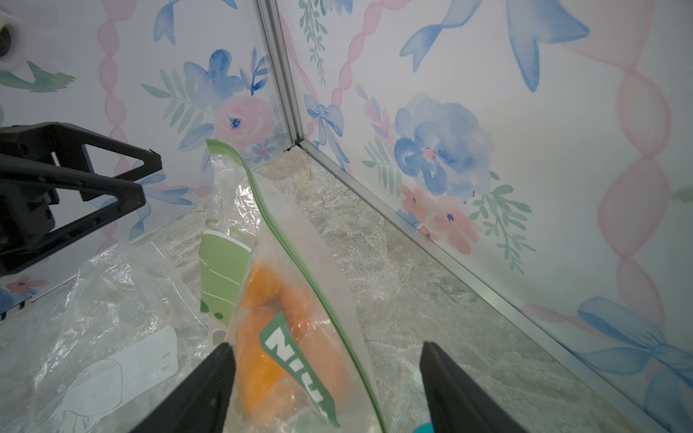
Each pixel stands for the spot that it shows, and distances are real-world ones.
[INFO] the spot at (585, 23) → the spot at (361, 261) length: 34.0 centimetres.
[INFO] distance from camera to the spot at (585, 23): 17.8 centimetres.
[INFO] range to the spot at (443, 297): 36.4 centimetres.
[INFO] the spot at (165, 174) depth (from camera): 53.3 centimetres.
